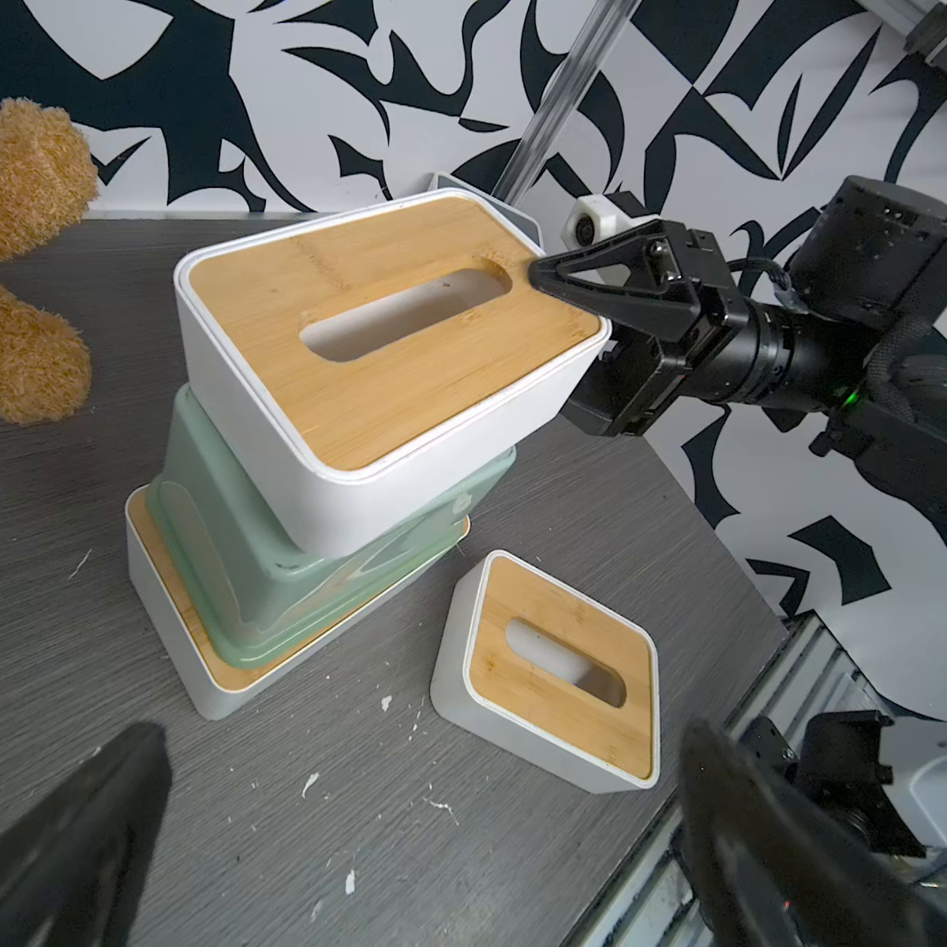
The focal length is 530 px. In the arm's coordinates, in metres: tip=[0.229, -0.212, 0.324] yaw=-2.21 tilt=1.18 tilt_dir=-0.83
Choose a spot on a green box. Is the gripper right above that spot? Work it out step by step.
Green box: at (271, 593)
Where the gripper would land: (201, 858)
Gap right in the picture: about -0.010 m, ignoring height (the point only appears right of the landing spot because of the viewpoint)
Gap up in the picture: about 0.081 m
Picture right, in the arm's axes = (cos(yaw), sin(yaw)) = (cos(-2.21), sin(-2.21)) = (-0.597, -0.803)
Picture up, in the arm's axes = (-sin(yaw), cos(yaw)) = (0.803, -0.597)
Move = gap right * picture right + gap up * picture up = -0.010 * (-0.597, -0.803) + 0.081 * (0.803, -0.597) = (0.071, -0.040) m
New position = tip + move = (0.229, -0.212) + (0.071, -0.040) = (0.300, -0.252) m
Distance to move = sqrt(0.071^2 + (-0.040)^2) = 0.081 m
Lined up (within 0.02 m)? 0.081 >= 0.02, so no
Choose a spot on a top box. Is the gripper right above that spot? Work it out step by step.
Top box: at (382, 353)
Where the gripper would land: (201, 858)
Gap right in the picture: about 0.006 m
Gap up in the picture: about 0.151 m
Picture right, in the arm's axes = (cos(yaw), sin(yaw)) = (cos(-2.21), sin(-2.21)) = (-0.597, -0.803)
Picture up, in the arm's axes = (-sin(yaw), cos(yaw)) = (0.803, -0.597)
Move = gap right * picture right + gap up * picture up = 0.006 * (-0.597, -0.803) + 0.151 * (0.803, -0.597) = (0.118, -0.095) m
New position = tip + move = (0.229, -0.212) + (0.118, -0.095) = (0.347, -0.307) m
Distance to move = sqrt(0.118^2 + (-0.095)^2) = 0.151 m
Lined up (within 0.02 m)? 0.151 >= 0.02, so no
